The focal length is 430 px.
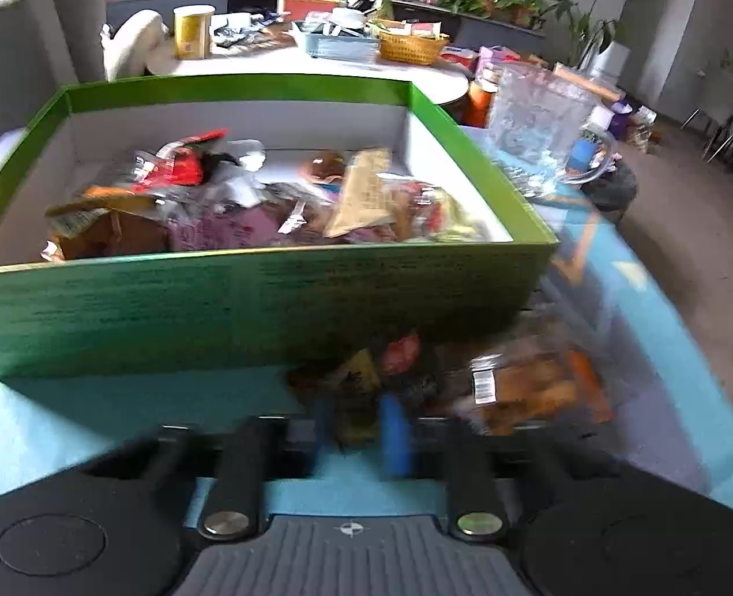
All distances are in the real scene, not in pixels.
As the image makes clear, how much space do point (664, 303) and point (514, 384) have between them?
0.21 m

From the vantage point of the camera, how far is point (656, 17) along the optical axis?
268.8 centimetres

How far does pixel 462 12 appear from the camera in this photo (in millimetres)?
2124

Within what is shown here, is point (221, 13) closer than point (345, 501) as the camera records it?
No

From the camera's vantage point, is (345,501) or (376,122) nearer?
(345,501)

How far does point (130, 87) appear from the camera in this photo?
25.4 centimetres

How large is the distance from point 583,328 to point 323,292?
6.85 inches

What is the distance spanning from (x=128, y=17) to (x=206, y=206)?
2328 millimetres

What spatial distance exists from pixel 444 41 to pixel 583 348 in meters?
0.94

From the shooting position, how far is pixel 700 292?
1356 mm

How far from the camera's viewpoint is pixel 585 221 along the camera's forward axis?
346 millimetres

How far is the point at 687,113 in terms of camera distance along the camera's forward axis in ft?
10.87

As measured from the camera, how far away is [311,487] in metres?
0.16

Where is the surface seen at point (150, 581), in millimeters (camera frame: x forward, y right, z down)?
(44, -29, 39)

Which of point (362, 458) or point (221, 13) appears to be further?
point (221, 13)

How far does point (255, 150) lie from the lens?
0.727 feet

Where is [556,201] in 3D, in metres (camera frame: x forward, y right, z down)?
(0.359, 0.172, -0.086)
